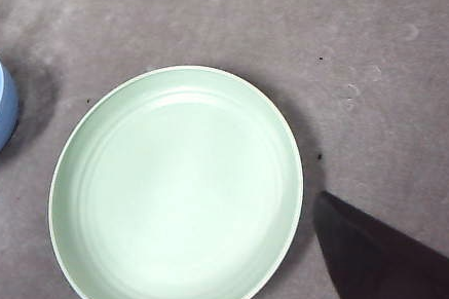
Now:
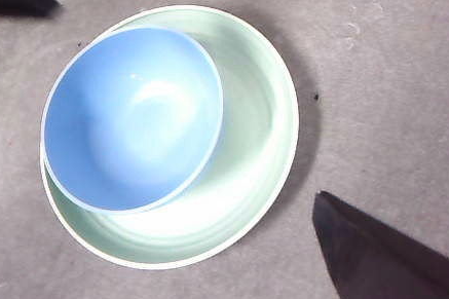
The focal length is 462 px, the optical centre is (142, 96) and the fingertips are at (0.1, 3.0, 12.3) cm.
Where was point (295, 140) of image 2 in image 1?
[300, 200]
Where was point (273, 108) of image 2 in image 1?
[278, 167]
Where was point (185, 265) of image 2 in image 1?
out of view
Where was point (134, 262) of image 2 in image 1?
out of view
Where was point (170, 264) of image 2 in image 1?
out of view
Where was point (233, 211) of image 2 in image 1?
[242, 269]
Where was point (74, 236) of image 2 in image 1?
[81, 296]
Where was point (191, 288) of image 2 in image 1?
out of view
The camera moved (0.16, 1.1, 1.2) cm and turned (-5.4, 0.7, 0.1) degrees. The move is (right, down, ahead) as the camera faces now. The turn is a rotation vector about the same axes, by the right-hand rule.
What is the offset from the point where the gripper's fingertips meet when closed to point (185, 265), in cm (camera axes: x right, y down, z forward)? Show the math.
Same point in image 1: out of view, so can't triangulate
Estimated depth ≈ 31.9 cm
Right of the camera = (x − centre x) × depth / focal length = (185 − 142) × 31.9 / 462 = 3.0 cm
Down from the camera = (y − centre y) × depth / focal length = (265 − 96) × 31.9 / 462 = 11.7 cm
Offset = (right, down, depth) − fingertips = (3.0, 11.7, 31.9) − (0.1, 3.0, 12.3) = (2.9, 8.7, 19.6) cm
Would the fingertips close on that exact spot? no
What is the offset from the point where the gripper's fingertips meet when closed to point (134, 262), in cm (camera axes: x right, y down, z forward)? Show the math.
Same point in image 1: out of view, so can't triangulate
Estimated depth ≈ 31.0 cm
Right of the camera = (x − centre x) × depth / focal length = (134 − 142) × 31.0 / 462 = -0.5 cm
Down from the camera = (y − centre y) × depth / focal length = (262 − 96) × 31.0 / 462 = 11.1 cm
Offset = (right, down, depth) − fingertips = (-0.5, 11.1, 31.0) − (0.1, 3.0, 12.3) = (-0.6, 8.1, 18.7) cm
Would the fingertips close on that exact spot? no
